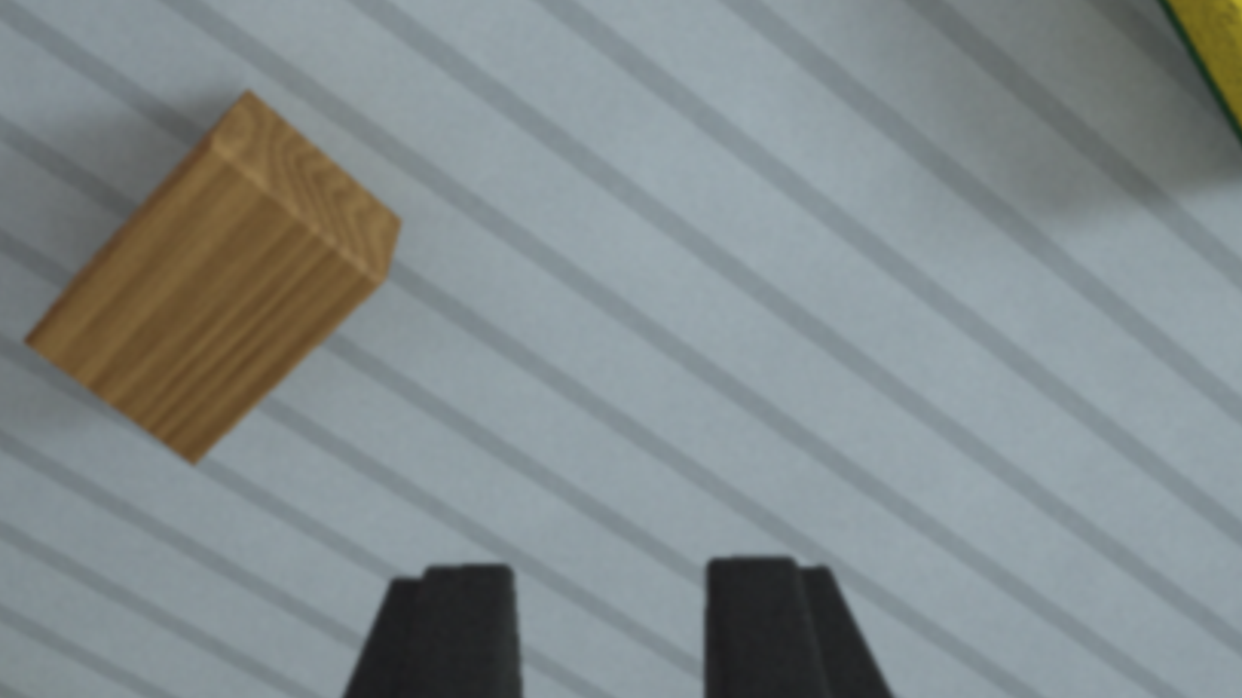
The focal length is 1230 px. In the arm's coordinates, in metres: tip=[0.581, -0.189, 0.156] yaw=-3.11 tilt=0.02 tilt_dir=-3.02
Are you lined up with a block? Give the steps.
Block: pixel (221, 280)
Spot straight below the gripper: (579, 93)
Offset right in the picture ≈ -0.063 m
Offset up in the picture ≈ -0.022 m
Picture right, in the arm's axes = (cos(yaw), sin(yaw)) = (cos(-3.11), sin(-3.11)) = (-1.000, -0.032)
Picture up, in the arm's axes = (-sin(yaw), cos(yaw)) = (0.032, -1.000)
Move = offset right × picture right + offset up × picture up = -0.063 × (-1.000, -0.032) + (-0.022) × (0.032, -1.000) = (0.062, 0.024) m
New position = tip + move = (0.581, -0.189) + (0.062, 0.024) = (0.643, -0.165) m
Length of the move = √(0.062² + 0.024²) = 0.066 m
Lined up (within 0.02 m)? 0.066 ≥ 0.02, so no
